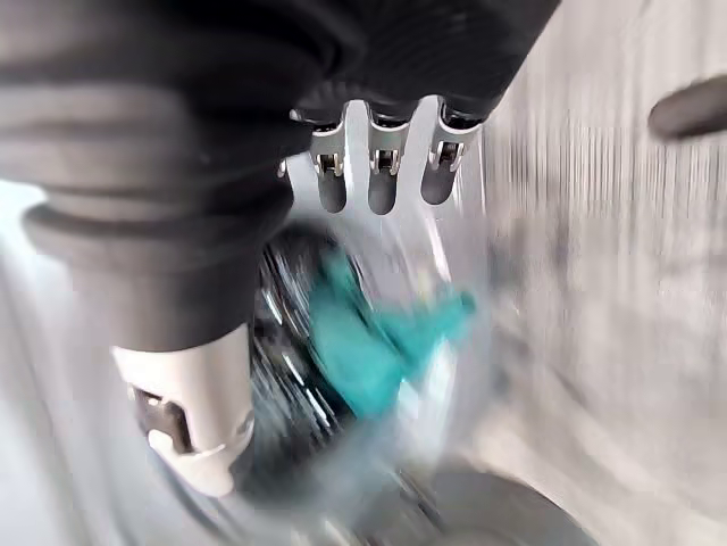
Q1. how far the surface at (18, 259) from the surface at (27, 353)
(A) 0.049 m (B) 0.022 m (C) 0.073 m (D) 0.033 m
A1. A

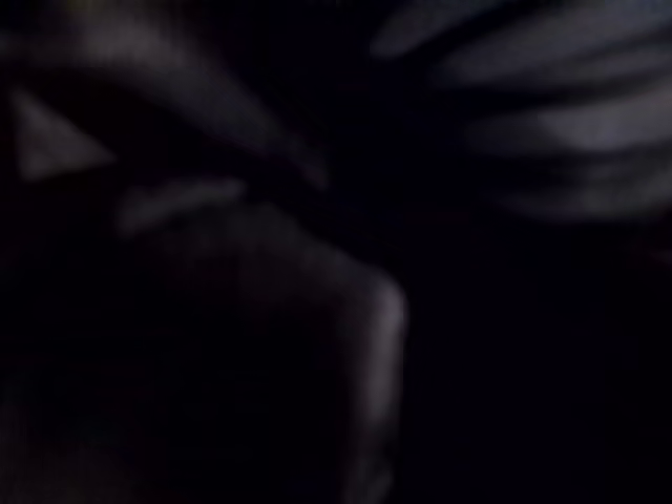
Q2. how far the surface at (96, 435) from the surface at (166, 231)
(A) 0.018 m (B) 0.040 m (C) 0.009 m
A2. B

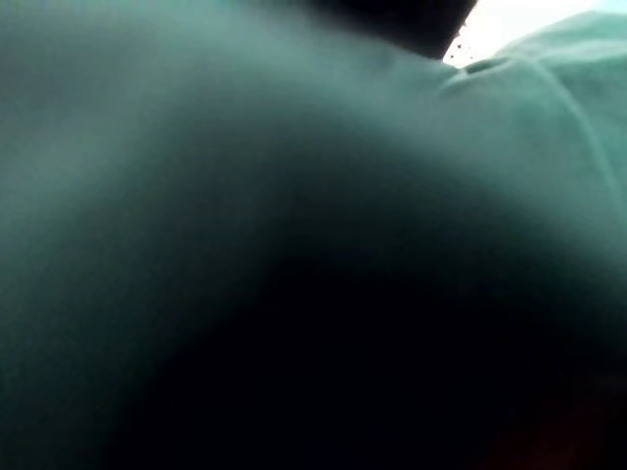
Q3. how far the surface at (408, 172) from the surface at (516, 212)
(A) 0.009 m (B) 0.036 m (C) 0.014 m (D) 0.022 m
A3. B

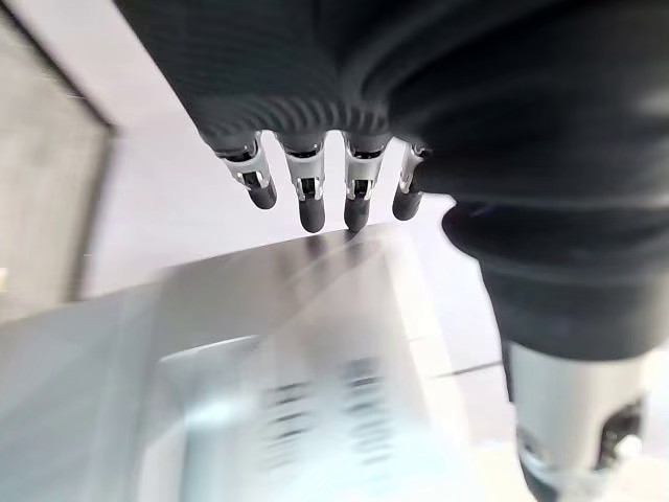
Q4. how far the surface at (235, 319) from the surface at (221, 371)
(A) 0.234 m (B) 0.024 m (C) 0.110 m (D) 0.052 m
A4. B

